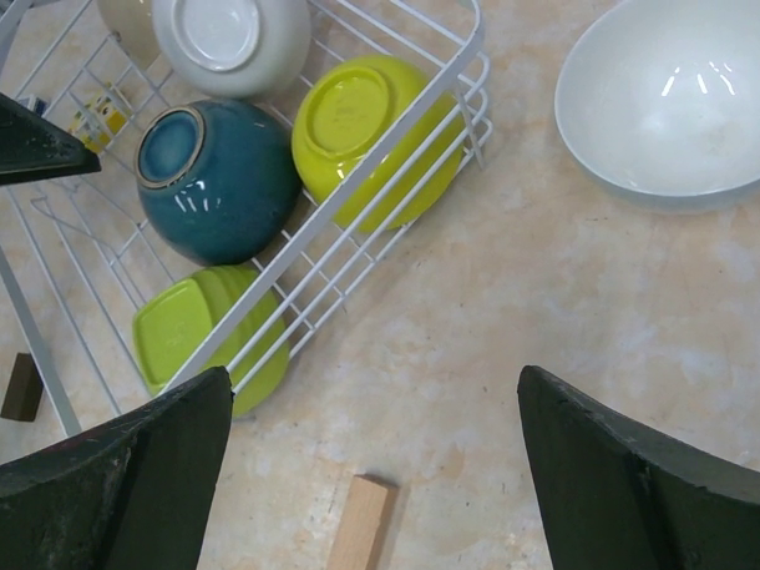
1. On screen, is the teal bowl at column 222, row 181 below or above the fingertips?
Above
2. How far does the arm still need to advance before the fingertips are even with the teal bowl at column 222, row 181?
Roughly 19.7 centimeters
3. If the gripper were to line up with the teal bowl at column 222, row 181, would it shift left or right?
Left
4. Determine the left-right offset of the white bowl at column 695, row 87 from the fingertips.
Right 16.8 centimeters
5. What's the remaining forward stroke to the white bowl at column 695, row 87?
Roughly 19.0 centimeters
